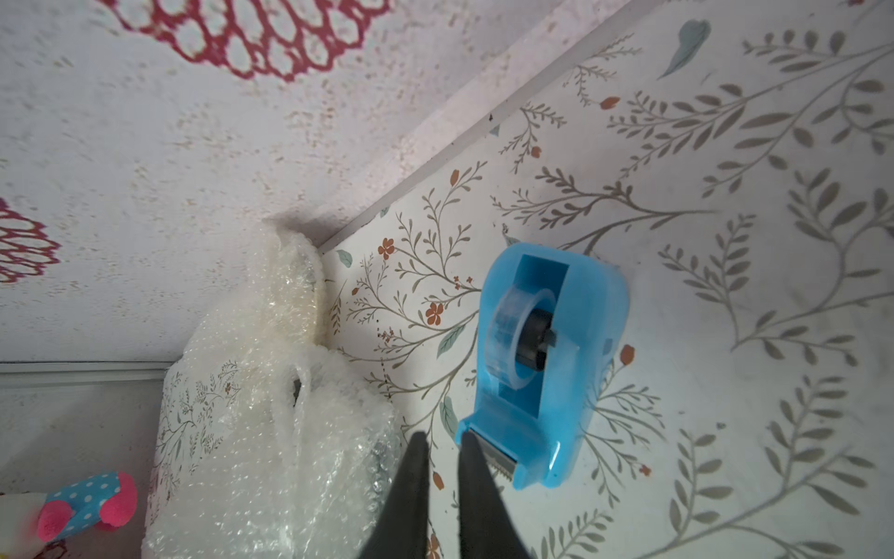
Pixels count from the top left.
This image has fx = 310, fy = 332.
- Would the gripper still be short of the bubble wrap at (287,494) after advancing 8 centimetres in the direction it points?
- Nope.
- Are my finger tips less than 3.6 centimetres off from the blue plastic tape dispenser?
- Nope.
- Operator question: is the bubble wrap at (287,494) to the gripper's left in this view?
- Yep.
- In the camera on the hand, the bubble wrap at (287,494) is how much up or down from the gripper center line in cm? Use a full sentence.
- Relative to where the jaws point in the wrist view, the bubble wrap at (287,494) is 9.7 centimetres down.
